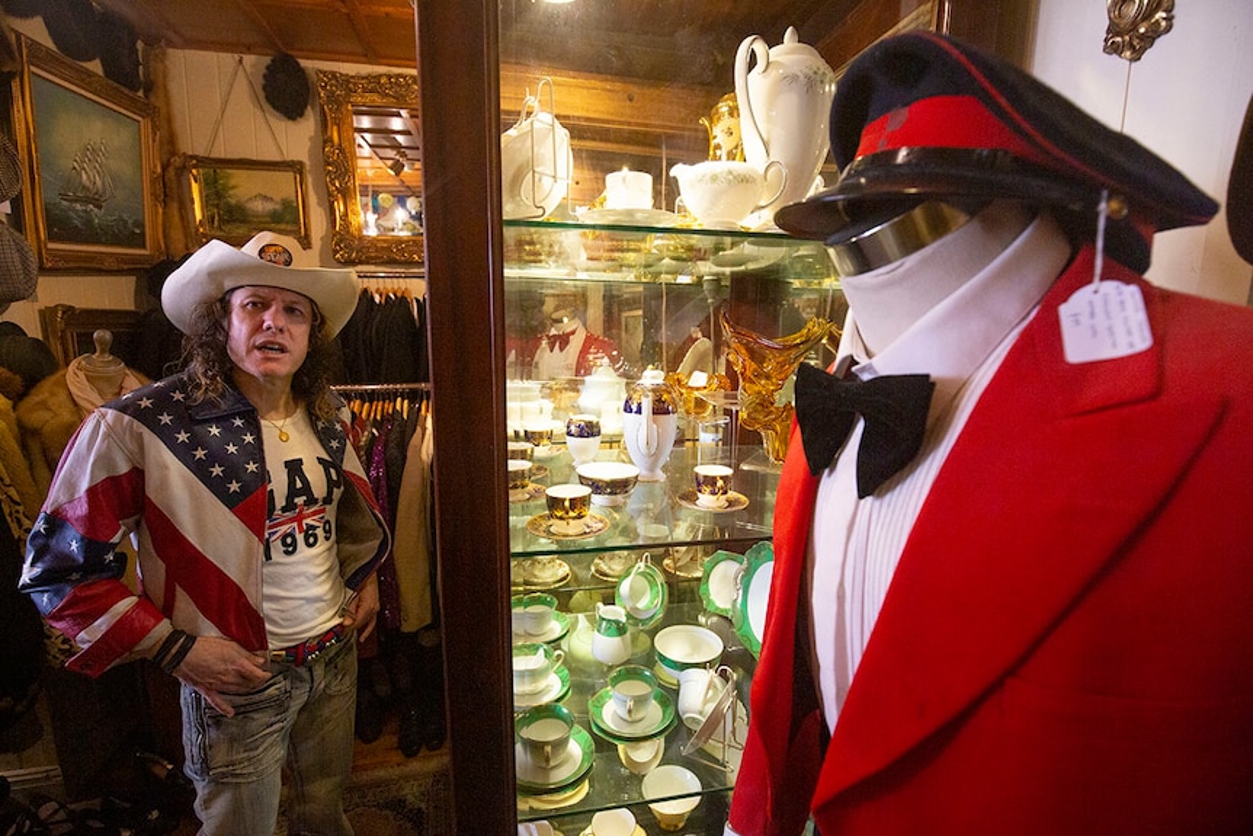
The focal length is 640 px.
Which sits further from the lens, the white cowboy hat or the black and red military cap? -> white cowboy hat
Jaw opening for the black bow tie at <878, 413>? (Unit: cm) Number only. -> 10.0
I'd like the real length of the black and red military cap, please. (Unit: cm) Number only. -> 27.1
The white porcelain teapot at <785, 111> — real length? (Unit: cm) Number only. -> 21.3
